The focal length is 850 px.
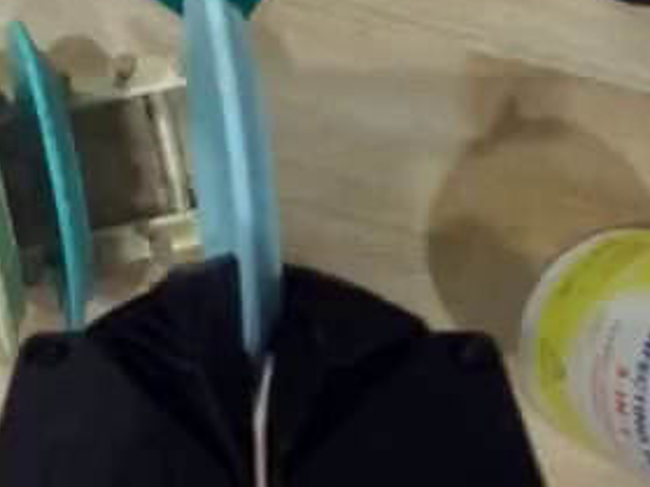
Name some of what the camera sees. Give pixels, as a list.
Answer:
- teal plate (50,166)
- pale blue plate (224,143)

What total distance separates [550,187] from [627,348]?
10.7 cm

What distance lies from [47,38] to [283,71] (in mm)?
104

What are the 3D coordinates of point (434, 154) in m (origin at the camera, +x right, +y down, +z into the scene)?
(0.050, -0.042, 0.402)

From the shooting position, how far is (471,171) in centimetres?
40.8

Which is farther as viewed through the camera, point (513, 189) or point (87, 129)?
point (513, 189)

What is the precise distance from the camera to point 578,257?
40.4cm

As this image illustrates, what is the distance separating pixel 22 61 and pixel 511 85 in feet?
0.772

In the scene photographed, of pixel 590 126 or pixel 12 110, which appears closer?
pixel 12 110

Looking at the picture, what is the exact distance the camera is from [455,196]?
407 millimetres

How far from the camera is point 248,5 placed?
37.3cm

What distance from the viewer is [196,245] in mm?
363

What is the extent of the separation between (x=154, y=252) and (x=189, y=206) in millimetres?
26

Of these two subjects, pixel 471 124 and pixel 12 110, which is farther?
pixel 471 124

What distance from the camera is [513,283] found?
41.7 cm

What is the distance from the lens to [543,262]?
420mm

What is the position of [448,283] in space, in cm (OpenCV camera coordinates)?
(5.7, 1.9, 40.9)

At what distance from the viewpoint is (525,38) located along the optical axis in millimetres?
409
